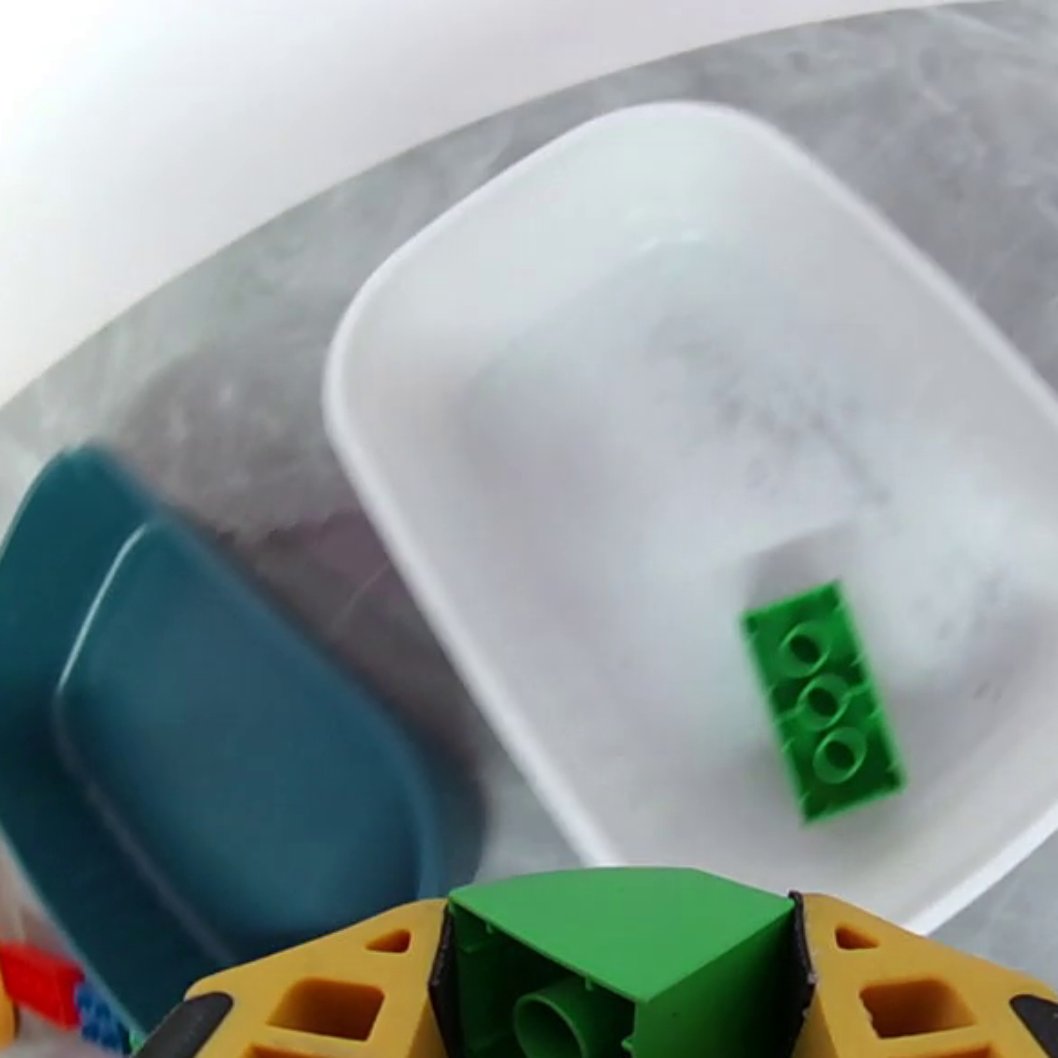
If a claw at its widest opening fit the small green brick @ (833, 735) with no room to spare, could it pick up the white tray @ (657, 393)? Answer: no
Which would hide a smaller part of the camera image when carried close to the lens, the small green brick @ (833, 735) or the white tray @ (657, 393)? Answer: the small green brick
